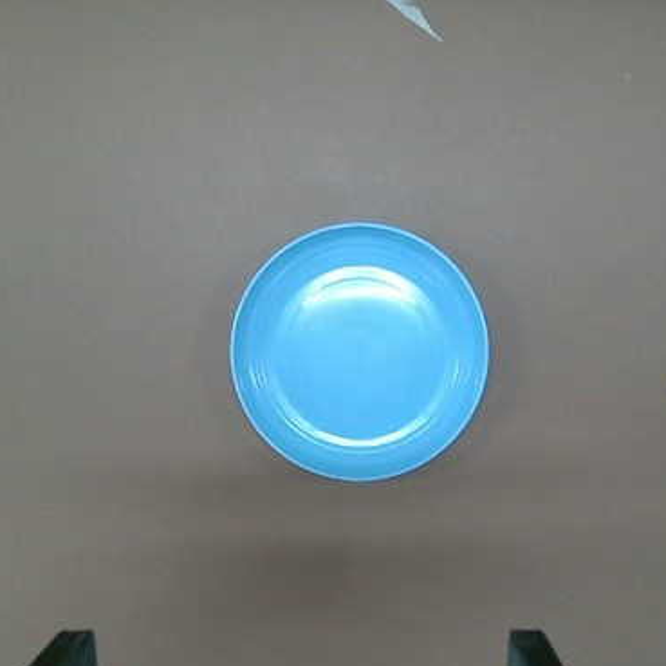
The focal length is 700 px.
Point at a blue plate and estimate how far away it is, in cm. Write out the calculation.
Position in the image: (361, 329)
Endpoints: (231, 352), (488, 352)
Size in the image = 488 - 231 = 257 px
Actual size ~ 19.7 cm
Depth = focal length * actual size / size in the image = 700 * 19.7 / 257 = 53.7 cm
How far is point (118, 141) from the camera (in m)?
0.547
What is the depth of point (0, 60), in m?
0.541
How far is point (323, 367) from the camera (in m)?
0.556
